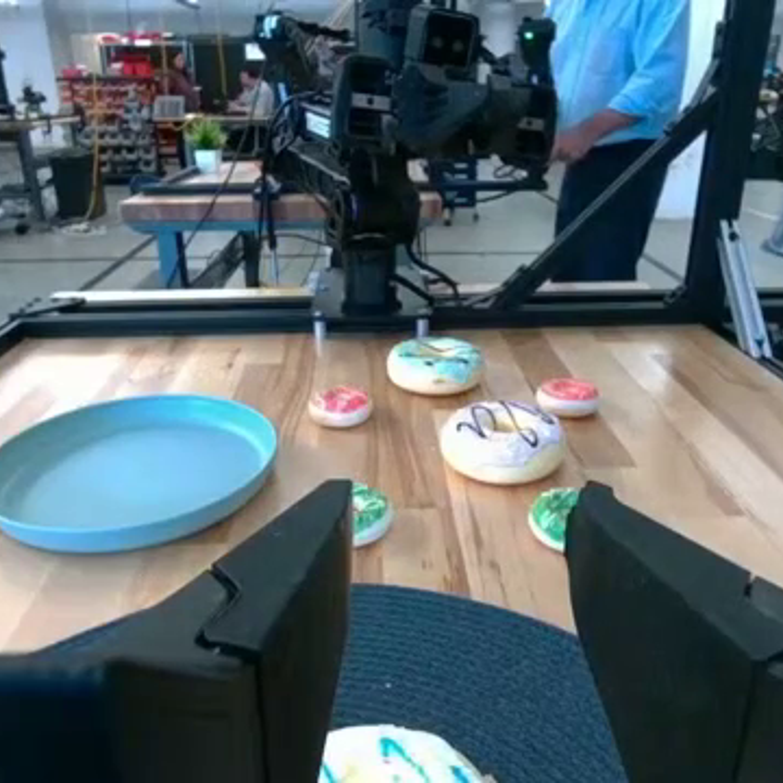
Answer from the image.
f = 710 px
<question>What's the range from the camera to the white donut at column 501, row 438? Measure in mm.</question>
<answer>463 millimetres</answer>
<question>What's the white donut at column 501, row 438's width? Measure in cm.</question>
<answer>8.0 centimetres</answer>
